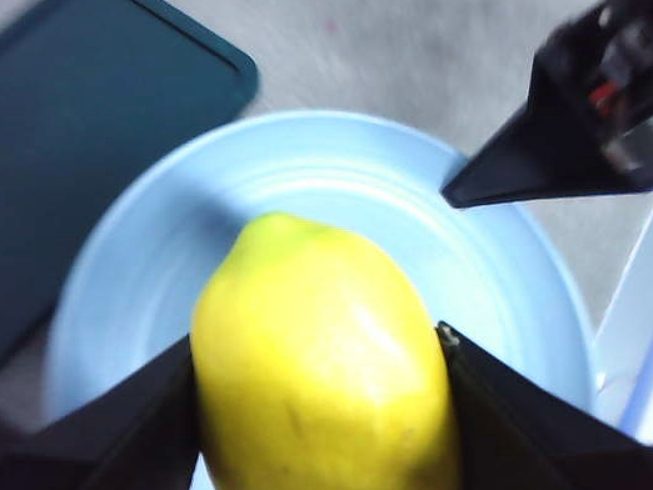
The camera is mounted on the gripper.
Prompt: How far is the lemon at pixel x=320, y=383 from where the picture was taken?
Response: roughly 3.7 in

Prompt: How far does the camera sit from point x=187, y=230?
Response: roughly 10.3 in

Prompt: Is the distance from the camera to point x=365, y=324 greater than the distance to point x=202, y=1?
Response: no

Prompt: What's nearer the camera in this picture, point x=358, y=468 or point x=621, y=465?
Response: point x=621, y=465

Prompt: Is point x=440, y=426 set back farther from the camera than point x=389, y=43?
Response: no

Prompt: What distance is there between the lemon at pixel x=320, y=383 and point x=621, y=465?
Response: roughly 1.8 in

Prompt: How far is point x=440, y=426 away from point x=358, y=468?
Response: roughly 0.7 in

